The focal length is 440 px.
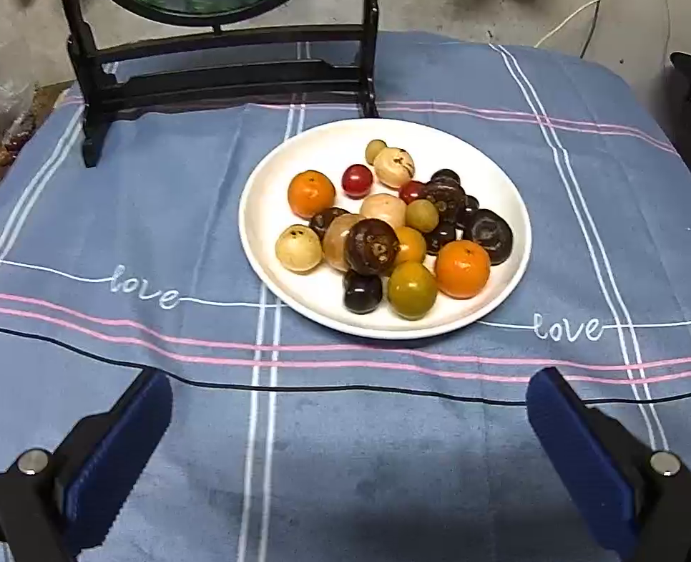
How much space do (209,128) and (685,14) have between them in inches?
53.70

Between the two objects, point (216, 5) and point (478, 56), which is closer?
point (216, 5)

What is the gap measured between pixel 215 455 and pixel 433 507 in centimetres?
15.3

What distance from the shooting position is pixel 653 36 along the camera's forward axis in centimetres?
91.2

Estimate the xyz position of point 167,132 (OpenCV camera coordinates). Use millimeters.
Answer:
(-213, -174, 473)

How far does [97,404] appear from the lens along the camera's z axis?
29.1cm

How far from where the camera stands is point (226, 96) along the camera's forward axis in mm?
482

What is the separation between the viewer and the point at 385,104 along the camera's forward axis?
19.83 inches

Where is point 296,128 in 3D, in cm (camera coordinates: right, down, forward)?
(-5.7, -17.5, 48.3)

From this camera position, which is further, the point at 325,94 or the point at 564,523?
the point at 325,94

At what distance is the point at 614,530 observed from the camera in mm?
66

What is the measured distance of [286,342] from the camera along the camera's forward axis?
33.6 centimetres

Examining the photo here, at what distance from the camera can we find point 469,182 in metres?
0.419

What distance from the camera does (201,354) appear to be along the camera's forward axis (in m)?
0.326

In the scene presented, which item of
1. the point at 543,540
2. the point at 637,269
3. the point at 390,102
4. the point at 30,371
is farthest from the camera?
the point at 390,102

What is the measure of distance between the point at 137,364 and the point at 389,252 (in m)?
0.213

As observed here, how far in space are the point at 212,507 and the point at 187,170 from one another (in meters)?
0.330

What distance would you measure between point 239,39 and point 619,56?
1165 mm

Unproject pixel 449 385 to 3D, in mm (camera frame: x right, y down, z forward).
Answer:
(78, 79, 319)

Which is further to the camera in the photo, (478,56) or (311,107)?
(478,56)

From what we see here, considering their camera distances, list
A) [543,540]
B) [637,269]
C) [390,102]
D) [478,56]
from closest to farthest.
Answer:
[543,540], [637,269], [390,102], [478,56]

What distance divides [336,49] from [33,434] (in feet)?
1.990

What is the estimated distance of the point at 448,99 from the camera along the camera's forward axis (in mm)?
508
